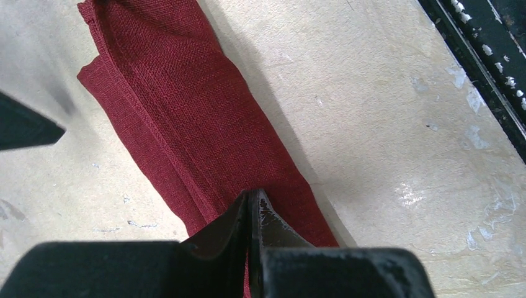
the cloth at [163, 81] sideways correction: 0.05 m left
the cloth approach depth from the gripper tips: 0.05 m
